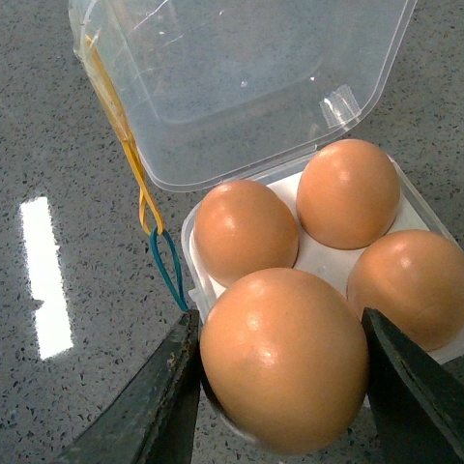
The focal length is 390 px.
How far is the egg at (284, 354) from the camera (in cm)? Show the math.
Physical span ~ 3.9 cm
Opposite edges: (241, 280), (334, 439)
Apparent span = sqrt((334 - 241)**2 + (439 - 280)**2) = 184 px
Distance from the camera = focal length * physical span / apparent span = 390 * 3.9 / 184 = 8.3 cm
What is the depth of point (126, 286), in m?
0.197
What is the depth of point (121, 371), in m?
0.176
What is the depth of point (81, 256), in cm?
21.0
